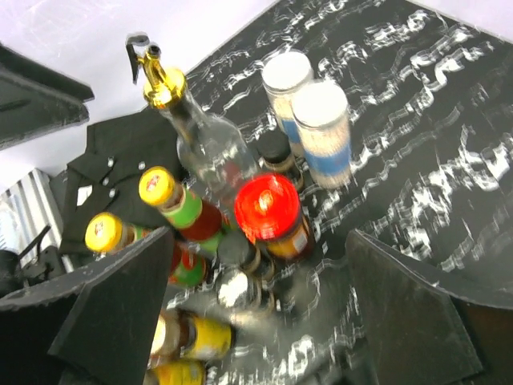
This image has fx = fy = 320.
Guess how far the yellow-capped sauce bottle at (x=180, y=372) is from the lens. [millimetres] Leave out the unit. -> 352
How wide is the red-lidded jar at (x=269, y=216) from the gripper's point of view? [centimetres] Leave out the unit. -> 6.0
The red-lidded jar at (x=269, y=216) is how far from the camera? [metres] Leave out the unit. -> 0.303
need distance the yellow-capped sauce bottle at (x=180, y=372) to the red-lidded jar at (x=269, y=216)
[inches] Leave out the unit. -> 8.3
